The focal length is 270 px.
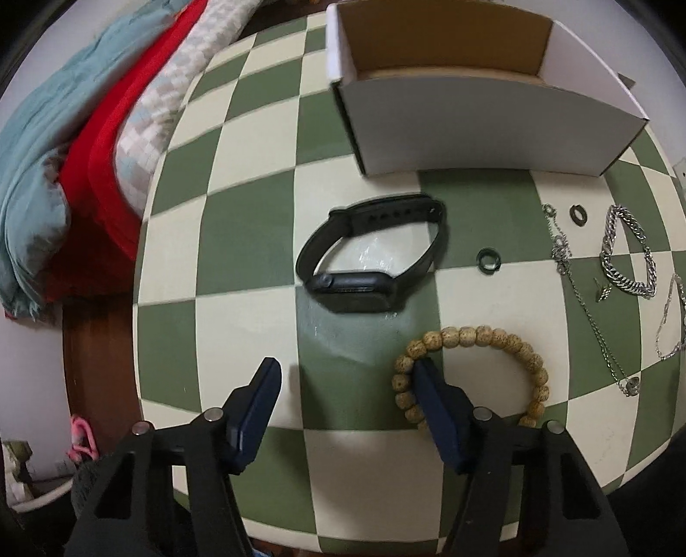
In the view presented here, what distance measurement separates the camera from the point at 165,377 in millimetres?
156

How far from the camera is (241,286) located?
154 mm

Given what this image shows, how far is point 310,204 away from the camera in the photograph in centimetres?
15.5

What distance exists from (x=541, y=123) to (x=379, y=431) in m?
0.18

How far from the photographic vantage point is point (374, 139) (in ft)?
0.39

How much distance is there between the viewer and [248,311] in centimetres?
15.0

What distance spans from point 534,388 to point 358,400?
3.73 inches

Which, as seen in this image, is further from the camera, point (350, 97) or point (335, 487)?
point (335, 487)

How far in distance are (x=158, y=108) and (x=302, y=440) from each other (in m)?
0.44

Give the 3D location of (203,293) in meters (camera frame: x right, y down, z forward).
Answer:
(-0.094, 0.009, 0.161)

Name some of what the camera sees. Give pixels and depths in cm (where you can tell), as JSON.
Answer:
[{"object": "small dark ring", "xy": [488, 261]}, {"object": "heavy silver curb chain", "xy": [628, 254]}, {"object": "black smartwatch", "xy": [370, 262], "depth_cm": 13.9}, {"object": "wooden bead bracelet", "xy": [474, 370]}, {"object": "green-and-cream checkered table", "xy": [240, 241], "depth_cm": 16.1}, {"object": "thin chain", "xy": [595, 327]}]

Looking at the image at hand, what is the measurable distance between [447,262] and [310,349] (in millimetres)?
85

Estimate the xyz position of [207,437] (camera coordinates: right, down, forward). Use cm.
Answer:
(-4.0, 4.6, 6.1)

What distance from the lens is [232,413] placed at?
0.247ft

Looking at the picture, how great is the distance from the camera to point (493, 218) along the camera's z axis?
128 mm

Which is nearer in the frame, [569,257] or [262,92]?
[569,257]

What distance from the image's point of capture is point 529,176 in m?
0.13

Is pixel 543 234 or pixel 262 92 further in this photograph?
pixel 262 92
